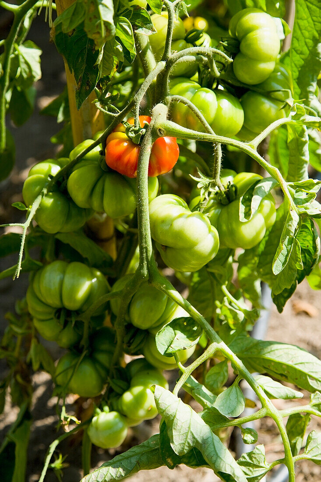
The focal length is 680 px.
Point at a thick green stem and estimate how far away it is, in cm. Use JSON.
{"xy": [221, 139], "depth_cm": 57.7}
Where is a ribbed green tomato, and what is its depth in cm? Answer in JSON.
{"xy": [104, 186], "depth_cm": 66.9}
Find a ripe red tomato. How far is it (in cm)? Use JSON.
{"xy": [130, 152], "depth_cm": 62.6}
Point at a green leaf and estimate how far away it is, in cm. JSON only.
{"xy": [78, 58], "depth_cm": 57.9}
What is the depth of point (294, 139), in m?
0.66
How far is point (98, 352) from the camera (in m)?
0.75
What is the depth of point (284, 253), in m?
0.58
